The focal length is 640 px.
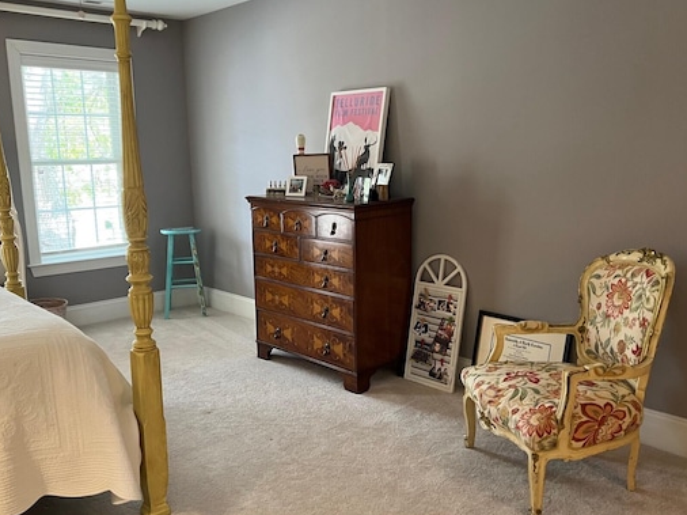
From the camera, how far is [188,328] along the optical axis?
478 centimetres

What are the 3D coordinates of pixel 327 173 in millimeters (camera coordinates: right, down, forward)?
(-97, -517, 3934)

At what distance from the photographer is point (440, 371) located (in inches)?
141

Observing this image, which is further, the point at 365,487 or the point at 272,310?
the point at 272,310

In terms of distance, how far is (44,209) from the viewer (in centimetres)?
470

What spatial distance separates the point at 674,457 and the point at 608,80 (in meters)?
1.67

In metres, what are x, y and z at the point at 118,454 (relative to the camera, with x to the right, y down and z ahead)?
(-0.77, 0.68, 2.15)

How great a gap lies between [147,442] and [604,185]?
7.36ft

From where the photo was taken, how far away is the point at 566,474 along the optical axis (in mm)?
2637

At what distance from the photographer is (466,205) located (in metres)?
3.50

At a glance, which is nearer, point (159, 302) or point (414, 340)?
point (414, 340)

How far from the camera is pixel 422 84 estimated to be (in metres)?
3.60

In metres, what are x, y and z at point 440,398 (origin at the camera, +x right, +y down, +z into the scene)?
(0.52, 0.76, 3.44)

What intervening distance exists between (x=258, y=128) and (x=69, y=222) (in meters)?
1.63

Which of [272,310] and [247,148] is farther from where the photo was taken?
[247,148]

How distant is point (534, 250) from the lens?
3244 mm

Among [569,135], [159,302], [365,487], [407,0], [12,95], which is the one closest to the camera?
[365,487]

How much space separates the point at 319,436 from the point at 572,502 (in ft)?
3.68

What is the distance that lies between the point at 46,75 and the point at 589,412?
421 cm

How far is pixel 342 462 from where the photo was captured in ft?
8.97

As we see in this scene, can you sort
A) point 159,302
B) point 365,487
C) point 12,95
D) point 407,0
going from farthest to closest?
1. point 159,302
2. point 12,95
3. point 407,0
4. point 365,487

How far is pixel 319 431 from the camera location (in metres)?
3.03

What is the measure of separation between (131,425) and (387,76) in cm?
247
